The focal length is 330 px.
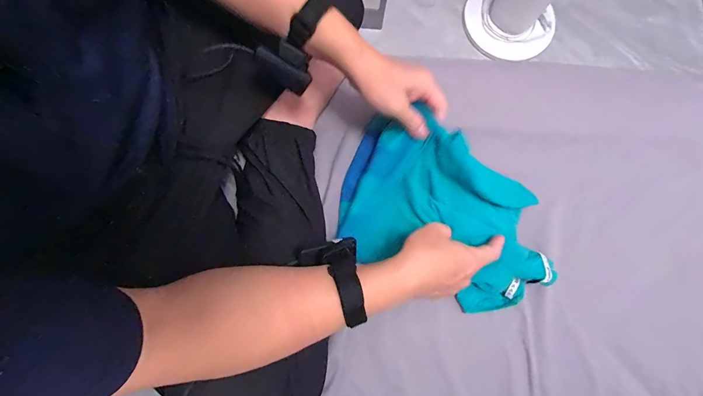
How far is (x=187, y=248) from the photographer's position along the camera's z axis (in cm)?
34.2

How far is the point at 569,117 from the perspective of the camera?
0.526m

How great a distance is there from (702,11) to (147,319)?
5.866ft

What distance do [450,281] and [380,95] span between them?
0.219 meters

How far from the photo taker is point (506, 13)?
1.058 meters

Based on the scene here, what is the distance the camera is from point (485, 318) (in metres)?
0.454

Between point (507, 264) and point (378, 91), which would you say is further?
point (507, 264)

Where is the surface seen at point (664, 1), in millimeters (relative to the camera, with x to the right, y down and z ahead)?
(1063, -668, 1137)

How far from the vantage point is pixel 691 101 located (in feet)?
1.682

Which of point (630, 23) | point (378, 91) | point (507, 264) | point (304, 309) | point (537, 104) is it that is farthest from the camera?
point (630, 23)

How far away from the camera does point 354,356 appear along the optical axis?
1.418 ft

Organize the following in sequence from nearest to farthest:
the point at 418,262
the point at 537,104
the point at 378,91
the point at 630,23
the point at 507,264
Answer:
the point at 418,262, the point at 378,91, the point at 507,264, the point at 537,104, the point at 630,23

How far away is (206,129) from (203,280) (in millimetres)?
191

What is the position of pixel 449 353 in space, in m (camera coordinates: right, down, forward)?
(0.130, 0.207, 0.445)

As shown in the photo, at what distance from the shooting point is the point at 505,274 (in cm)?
42.1

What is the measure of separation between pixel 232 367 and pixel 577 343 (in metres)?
0.433

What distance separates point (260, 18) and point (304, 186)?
8.20 inches

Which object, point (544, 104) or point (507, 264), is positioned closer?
point (507, 264)

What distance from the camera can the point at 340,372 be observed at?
0.423m

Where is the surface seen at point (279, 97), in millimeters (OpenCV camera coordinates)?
(-101, -141, 470)

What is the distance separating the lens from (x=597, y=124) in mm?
522

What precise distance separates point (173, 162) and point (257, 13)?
0.184 metres

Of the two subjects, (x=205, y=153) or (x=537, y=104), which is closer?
(x=205, y=153)
